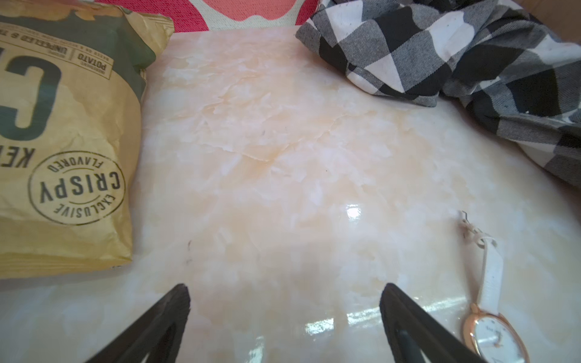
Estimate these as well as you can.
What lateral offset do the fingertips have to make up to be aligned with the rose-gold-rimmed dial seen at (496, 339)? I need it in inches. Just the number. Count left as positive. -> -4.9
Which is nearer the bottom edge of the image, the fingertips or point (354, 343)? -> point (354, 343)
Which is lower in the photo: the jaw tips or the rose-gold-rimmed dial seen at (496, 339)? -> the rose-gold-rimmed dial seen at (496, 339)
